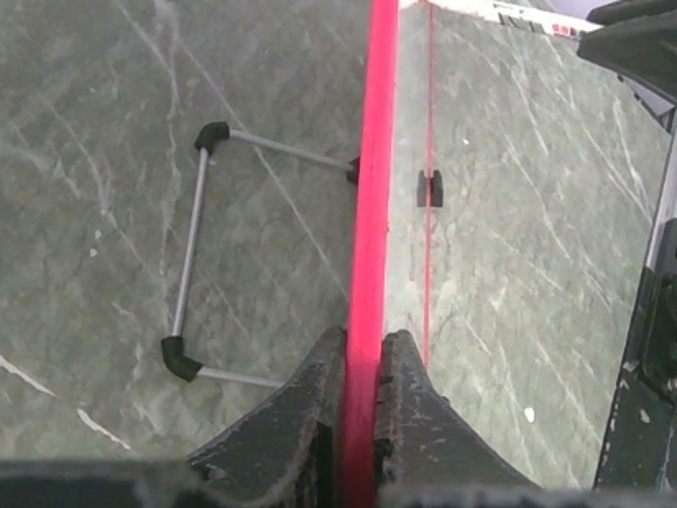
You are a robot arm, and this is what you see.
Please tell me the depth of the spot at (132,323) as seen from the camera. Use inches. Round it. 14 in
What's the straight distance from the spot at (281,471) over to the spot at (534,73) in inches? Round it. 25 in
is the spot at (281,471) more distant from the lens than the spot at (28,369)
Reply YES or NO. NO
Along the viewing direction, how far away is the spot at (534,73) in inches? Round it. 26 in
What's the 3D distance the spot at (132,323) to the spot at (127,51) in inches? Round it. 6 in
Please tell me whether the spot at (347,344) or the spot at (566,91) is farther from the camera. the spot at (566,91)
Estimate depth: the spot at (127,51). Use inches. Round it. 17 in
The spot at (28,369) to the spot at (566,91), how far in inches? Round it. 21 in
